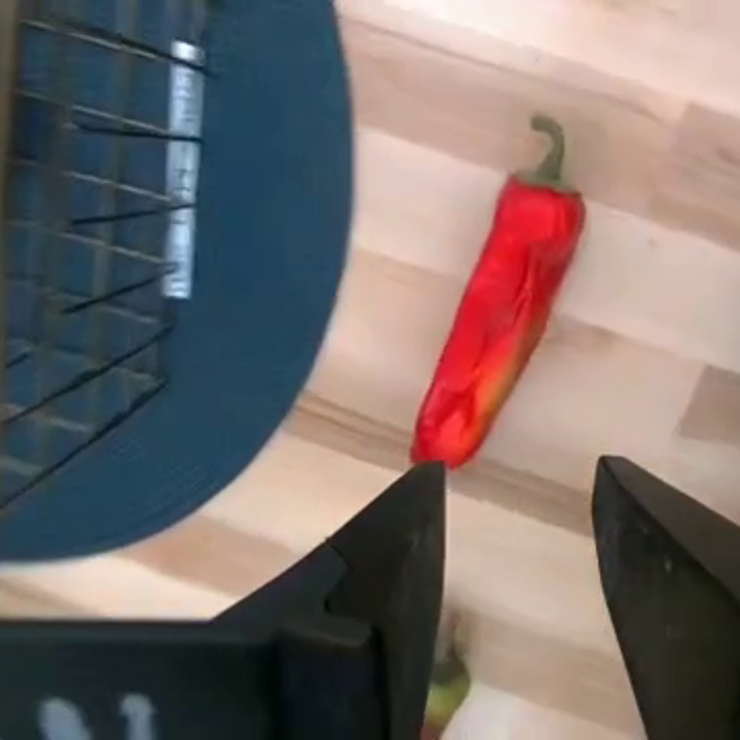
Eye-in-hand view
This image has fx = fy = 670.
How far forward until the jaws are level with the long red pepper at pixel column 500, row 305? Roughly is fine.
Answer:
About 13 cm.
